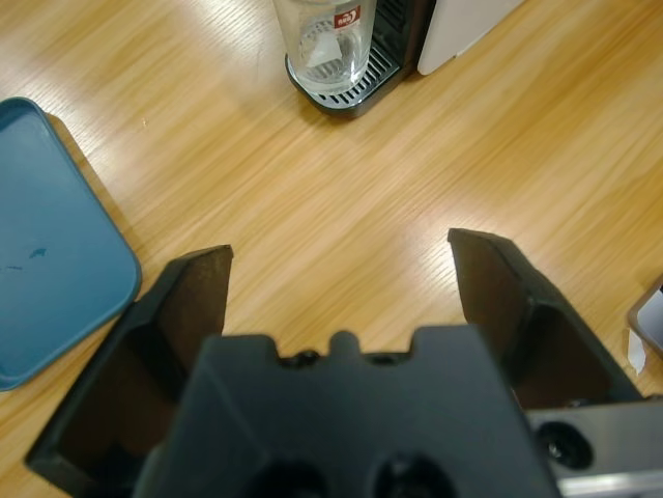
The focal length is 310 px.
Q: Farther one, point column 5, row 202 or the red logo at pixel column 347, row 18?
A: point column 5, row 202
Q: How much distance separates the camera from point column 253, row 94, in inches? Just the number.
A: 11.3
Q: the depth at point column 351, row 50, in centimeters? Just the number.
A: 21.8
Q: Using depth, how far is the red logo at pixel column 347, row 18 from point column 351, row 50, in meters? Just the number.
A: 0.032
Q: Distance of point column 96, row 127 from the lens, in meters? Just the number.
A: 0.285
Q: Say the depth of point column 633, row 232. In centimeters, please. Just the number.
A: 26.7
